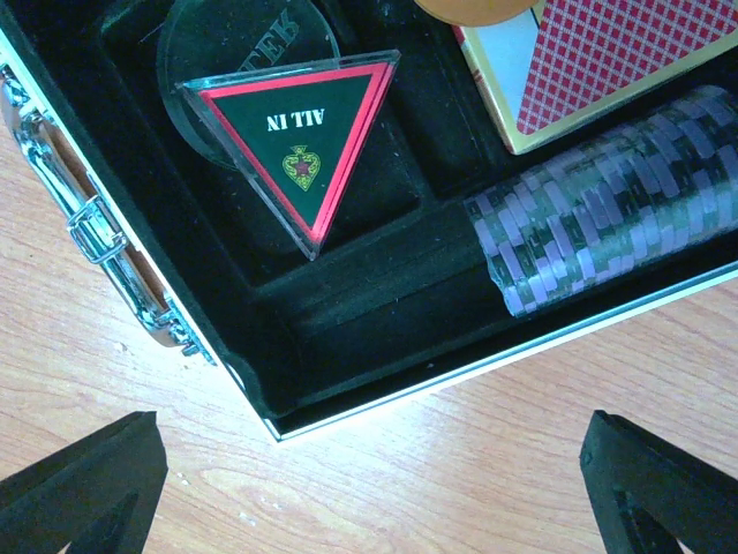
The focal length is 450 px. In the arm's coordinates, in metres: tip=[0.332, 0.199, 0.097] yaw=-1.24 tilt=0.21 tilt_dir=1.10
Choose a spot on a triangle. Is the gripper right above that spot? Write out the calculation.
Triangle: pixel (301, 139)
Going straight down, the gripper lands at: (405, 308)
Error right in the picture ≈ -0.035 m
Error up in the picture ≈ 0.059 m
Picture right, in the arm's axes = (cos(yaw), sin(yaw)) = (cos(-1.24), sin(-1.24)) = (0.325, -0.946)
Picture up, in the arm's axes = (-sin(yaw), cos(yaw)) = (0.946, 0.325)
Move = error right × picture right + error up × picture up = -0.035 × (0.325, -0.946) + 0.059 × (0.946, 0.325) = (0.044, 0.052) m
New position = tip + move = (0.332, 0.199) + (0.044, 0.052) = (0.376, 0.251) m
Distance to move = √(0.044² + 0.052²) = 0.068 m
Lined up (within 0.02 m)? 0.068 ≥ 0.02, so no
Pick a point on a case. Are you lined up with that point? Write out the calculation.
Case: pixel (379, 397)
Going straight down, the gripper lands at: (405, 308)
Error right in the picture ≈ -0.007 m
Error up in the picture ≈ -0.025 m
Picture right, in the arm's axes = (cos(yaw), sin(yaw)) = (cos(-1.24), sin(-1.24)) = (0.325, -0.946)
Picture up, in the arm's axes = (-sin(yaw), cos(yaw)) = (0.946, 0.325)
Move = error right × picture right + error up × picture up = -0.007 × (0.325, -0.946) + (-0.025) × (0.946, 0.325) = (-0.026, -0.002) m
New position = tip + move = (0.332, 0.199) + (-0.026, -0.002) = (0.306, 0.197) m
Distance to move = √((-0.026)² + (-0.002)²) = 0.026 m
Lined up (within 0.02 m)? 0.026 ≥ 0.02, so no
